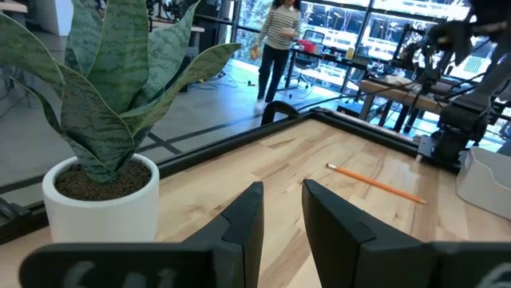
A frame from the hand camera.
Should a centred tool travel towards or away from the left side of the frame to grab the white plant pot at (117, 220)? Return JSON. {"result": "towards"}
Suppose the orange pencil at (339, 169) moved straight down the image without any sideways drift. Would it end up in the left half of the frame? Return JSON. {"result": "no"}
